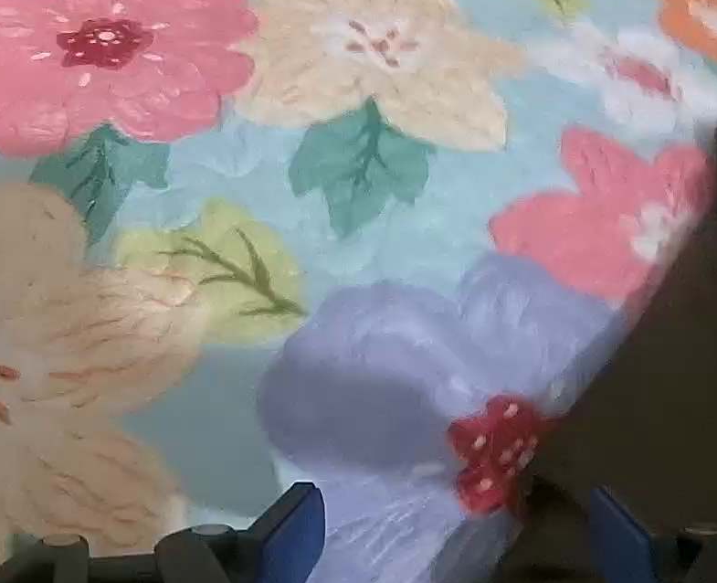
<question>From the camera, how far is the floral bedcover at (97, 158) (cm)? No need to be exact. Spell it out.</question>
<answer>twenty-five centimetres</answer>
<question>From the camera, how far is pixel (714, 143) (cm)? No need to be exact. Spell it out.</question>
<answer>thirty-four centimetres</answer>
<question>From the camera, how far is pixel (298, 335) (cm)? No need to be exact. Spell it out.</question>
<answer>twenty-two centimetres</answer>
<question>From the camera, how far is pixel (374, 478) (cm)? No need to be exact. Spell it out.</question>
<answer>nineteen centimetres</answer>
<question>From the camera, how far is pixel (53, 386) (cm)? No need to be exact. Spell it out.</question>
<answer>nineteen centimetres</answer>
<question>From the camera, how far is pixel (256, 420) (cm)? No need to be exact. Spell it out.</question>
<answer>twenty centimetres</answer>
<question>Under 8 centimetres from the camera, pixel (307, 476)? True or false?</question>
<answer>false</answer>
